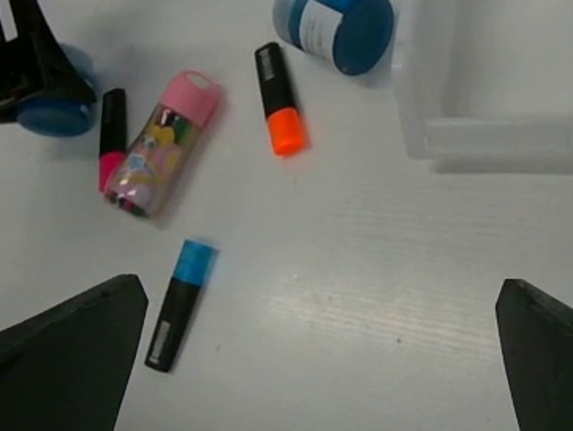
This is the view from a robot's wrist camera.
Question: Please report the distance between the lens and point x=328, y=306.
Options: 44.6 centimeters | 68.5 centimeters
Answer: 44.6 centimeters

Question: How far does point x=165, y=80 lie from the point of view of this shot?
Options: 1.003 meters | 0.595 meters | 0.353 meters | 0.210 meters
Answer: 0.595 meters

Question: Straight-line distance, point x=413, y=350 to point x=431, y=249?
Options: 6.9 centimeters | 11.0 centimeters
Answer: 6.9 centimeters

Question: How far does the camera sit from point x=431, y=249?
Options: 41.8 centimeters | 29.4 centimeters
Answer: 41.8 centimeters

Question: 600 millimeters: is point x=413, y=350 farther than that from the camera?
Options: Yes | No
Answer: No

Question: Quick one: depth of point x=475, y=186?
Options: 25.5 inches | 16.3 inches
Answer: 16.3 inches

